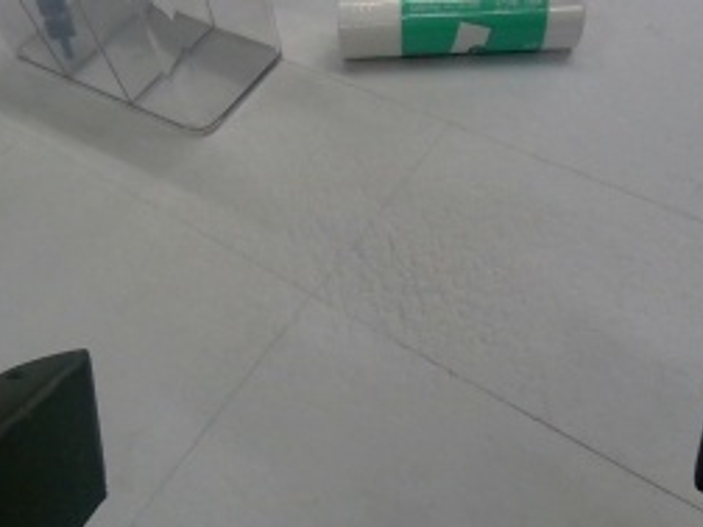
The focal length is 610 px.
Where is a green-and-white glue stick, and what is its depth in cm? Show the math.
Position in the image: (389, 29)
Edges: (338, 29), (581, 29)
Size in pixels = 581 - 338 = 243 px
True size ≈ 9.5 cm
Depth = focal length · true size / size in pixels = 610 · 9.5 / 243 = 23.8 cm
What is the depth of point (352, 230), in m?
0.221
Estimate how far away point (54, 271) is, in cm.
23.0
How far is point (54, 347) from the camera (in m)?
0.214
